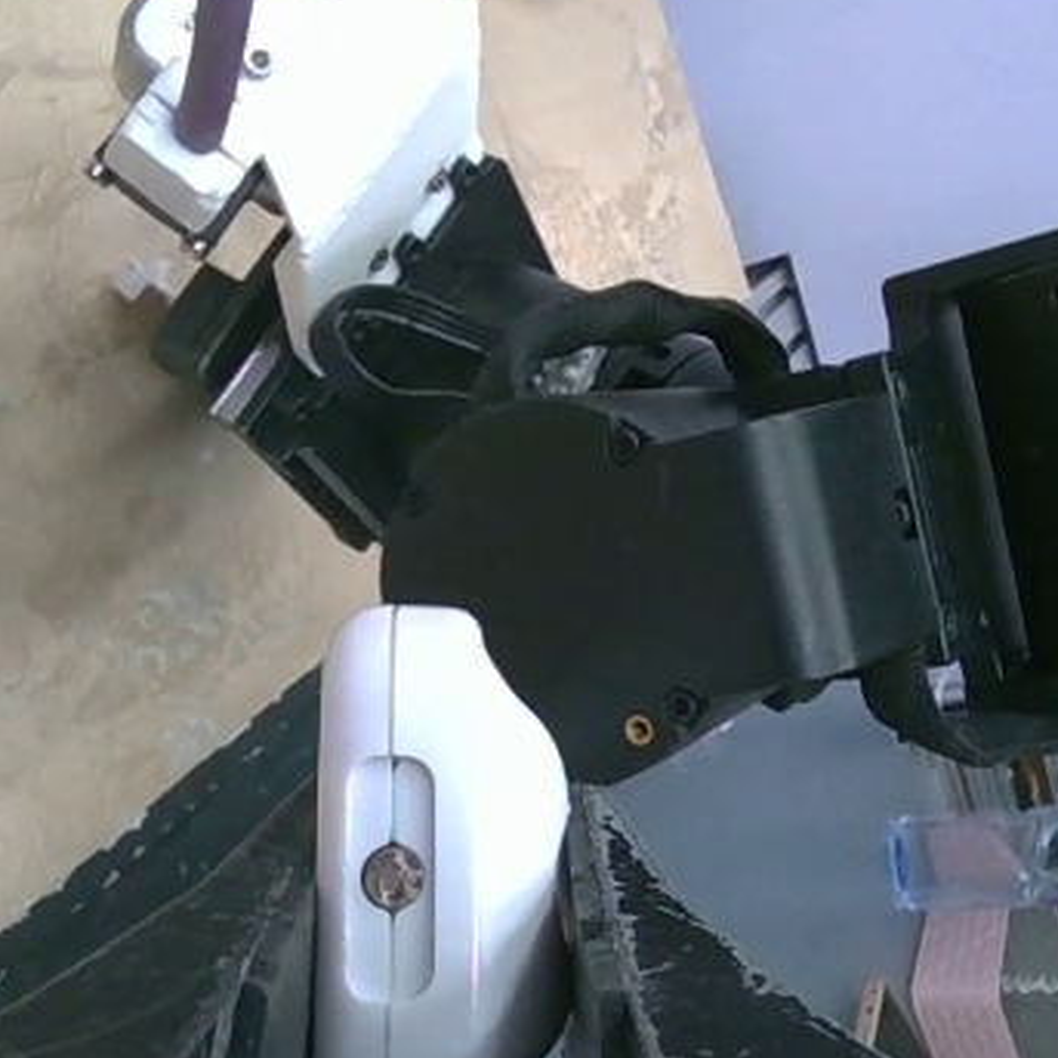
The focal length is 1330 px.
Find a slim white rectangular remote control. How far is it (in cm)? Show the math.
Pixel: (427, 1004)
Edges: (318, 898), (558, 902)
Apparent size = sqrt((558 - 318)^2 + (902 - 898)^2) = 240 px
True size ≈ 2.1 cm
Depth = focal length * true size / apparent size = 1330 * 2.1 / 240 = 11.6 cm
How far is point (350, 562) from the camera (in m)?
0.424
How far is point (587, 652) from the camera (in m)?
0.182
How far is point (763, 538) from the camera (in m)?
0.168
